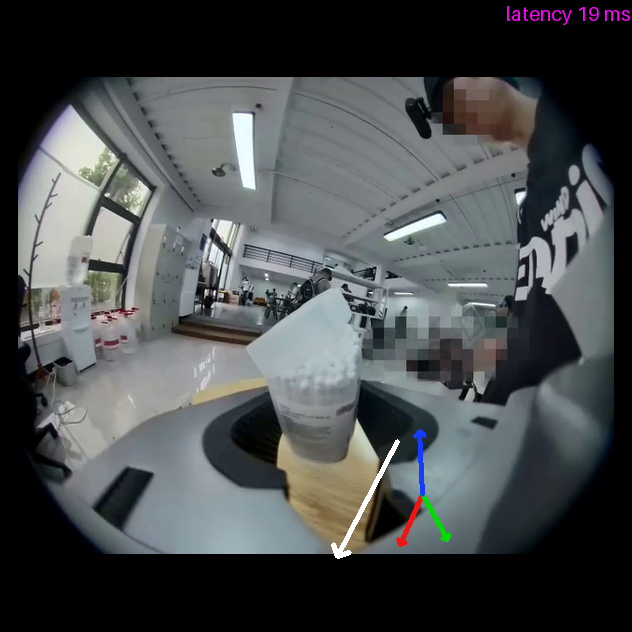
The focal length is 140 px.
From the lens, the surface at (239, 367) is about 1.76m away.
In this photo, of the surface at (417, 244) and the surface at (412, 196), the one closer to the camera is the surface at (412, 196).
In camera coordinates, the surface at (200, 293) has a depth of 3.41m.
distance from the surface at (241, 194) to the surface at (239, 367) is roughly 3.21m
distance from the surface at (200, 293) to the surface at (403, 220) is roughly 5.40m
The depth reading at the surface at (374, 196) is 1.80m.
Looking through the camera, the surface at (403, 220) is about 2.14m away.
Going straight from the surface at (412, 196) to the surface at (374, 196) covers 0.61m.
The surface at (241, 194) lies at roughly 2.11m from the camera.
